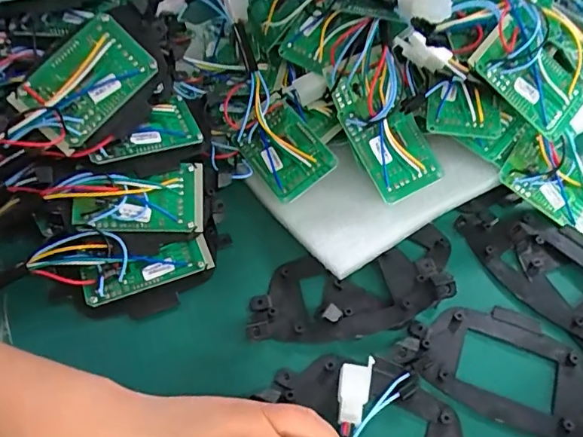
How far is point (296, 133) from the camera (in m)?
0.359
